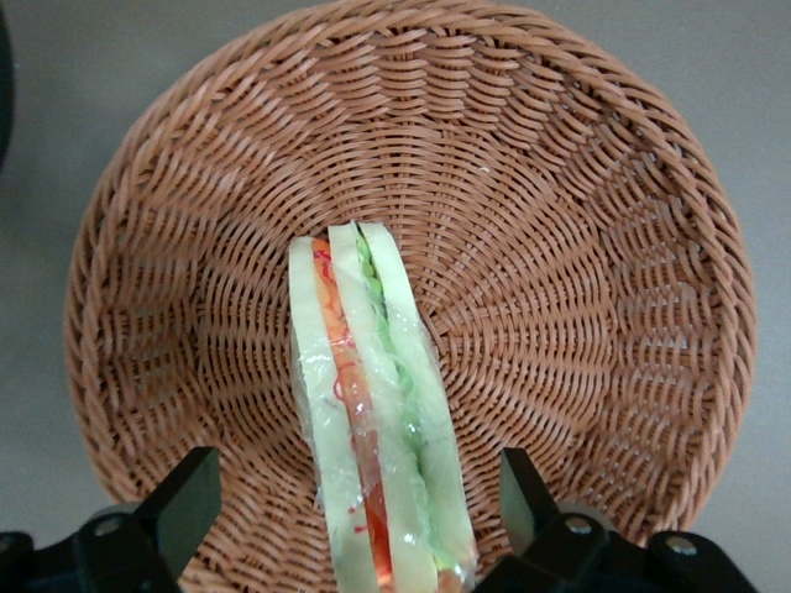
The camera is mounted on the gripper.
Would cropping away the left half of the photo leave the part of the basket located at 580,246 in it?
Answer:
yes
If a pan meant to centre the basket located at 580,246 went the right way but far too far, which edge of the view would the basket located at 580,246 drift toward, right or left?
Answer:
left
